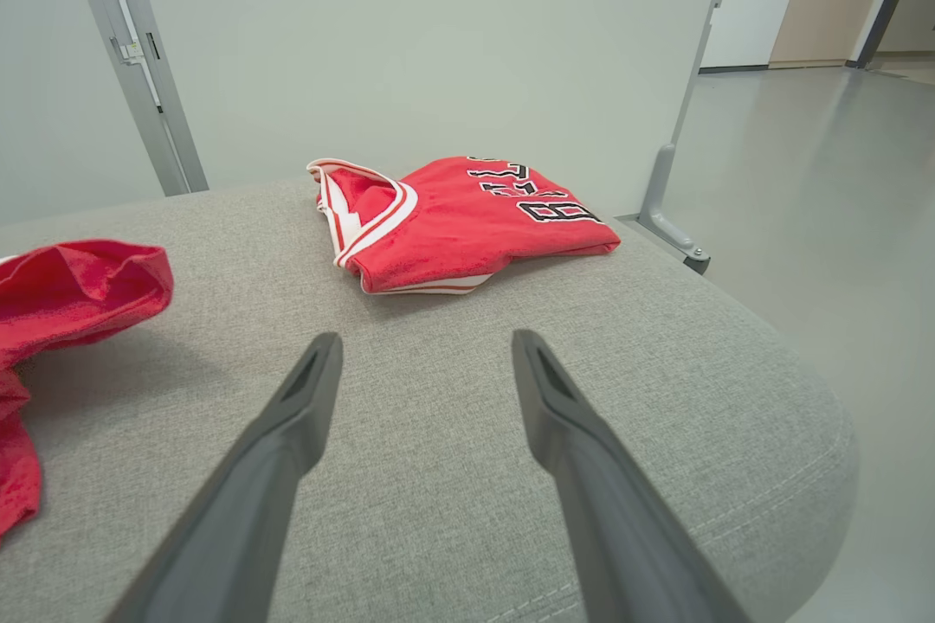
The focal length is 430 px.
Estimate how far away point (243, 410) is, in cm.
22.2
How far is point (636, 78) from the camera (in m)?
0.82
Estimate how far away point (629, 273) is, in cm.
31.8
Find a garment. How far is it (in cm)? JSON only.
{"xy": [428, 230], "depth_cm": 28.7}
